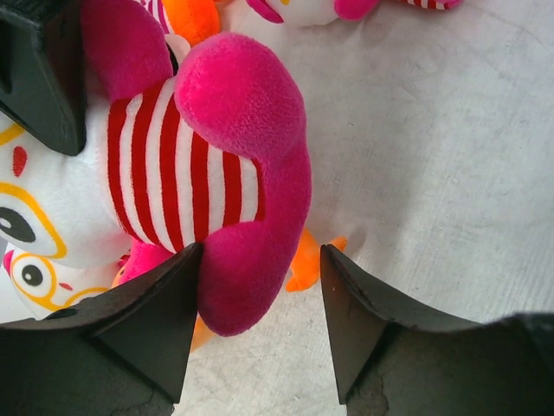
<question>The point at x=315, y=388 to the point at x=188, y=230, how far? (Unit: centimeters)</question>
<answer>23.0 centimetres.</answer>
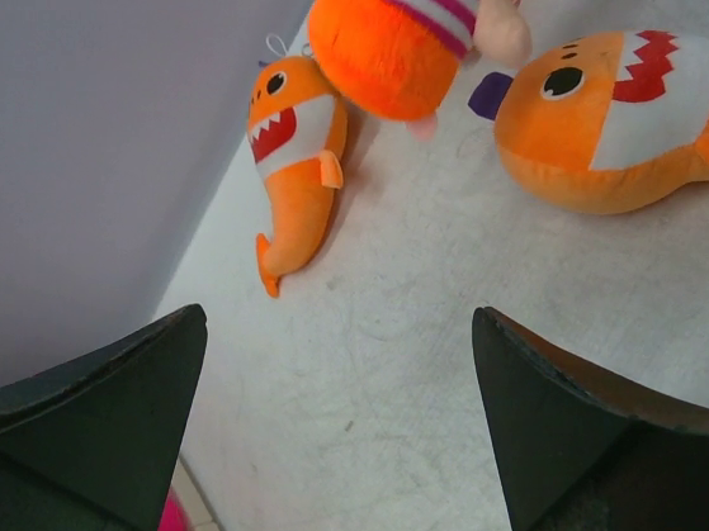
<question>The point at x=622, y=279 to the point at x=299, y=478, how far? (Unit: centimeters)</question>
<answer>30.9 centimetres.</answer>
